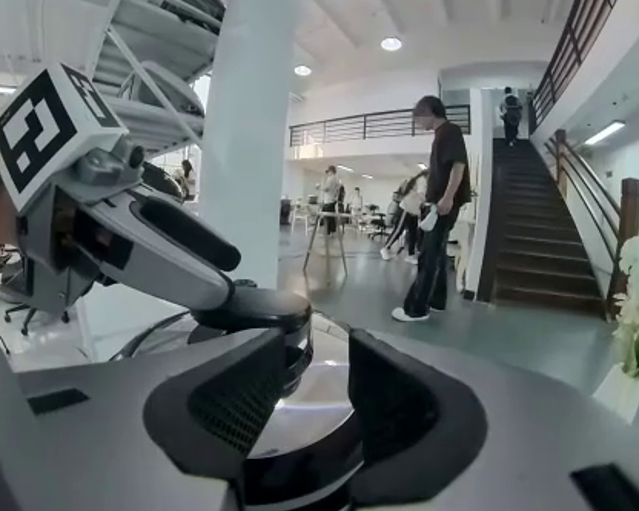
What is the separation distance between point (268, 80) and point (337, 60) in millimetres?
7436

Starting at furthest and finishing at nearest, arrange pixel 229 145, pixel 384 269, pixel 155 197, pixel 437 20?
pixel 437 20 > pixel 384 269 > pixel 229 145 > pixel 155 197

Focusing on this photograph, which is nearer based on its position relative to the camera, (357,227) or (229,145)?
(229,145)

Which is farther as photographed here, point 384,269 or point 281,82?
point 384,269

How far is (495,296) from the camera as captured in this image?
6.628ft

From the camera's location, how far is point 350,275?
2.88 metres

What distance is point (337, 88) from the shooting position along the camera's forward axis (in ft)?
19.82

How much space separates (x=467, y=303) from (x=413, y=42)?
275.94 inches

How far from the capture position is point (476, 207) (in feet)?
6.41

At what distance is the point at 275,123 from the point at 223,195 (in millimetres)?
356

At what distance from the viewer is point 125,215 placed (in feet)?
0.37

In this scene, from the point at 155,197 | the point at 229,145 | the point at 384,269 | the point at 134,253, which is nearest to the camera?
the point at 134,253

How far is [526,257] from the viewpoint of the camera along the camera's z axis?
2.11 m

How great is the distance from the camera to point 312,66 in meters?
6.08

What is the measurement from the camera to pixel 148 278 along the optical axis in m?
0.12

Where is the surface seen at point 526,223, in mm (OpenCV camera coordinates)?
(2671, -317, 2413)

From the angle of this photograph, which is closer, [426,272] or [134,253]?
[134,253]

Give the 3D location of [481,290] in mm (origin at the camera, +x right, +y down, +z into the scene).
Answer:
(1547, 383, 2000)

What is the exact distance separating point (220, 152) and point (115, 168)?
702mm

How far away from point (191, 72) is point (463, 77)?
7.02 m

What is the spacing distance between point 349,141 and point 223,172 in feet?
21.19

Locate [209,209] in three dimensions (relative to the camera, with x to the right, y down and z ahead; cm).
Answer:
(-39.8, -15.9, 78.0)

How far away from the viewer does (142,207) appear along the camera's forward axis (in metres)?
0.15
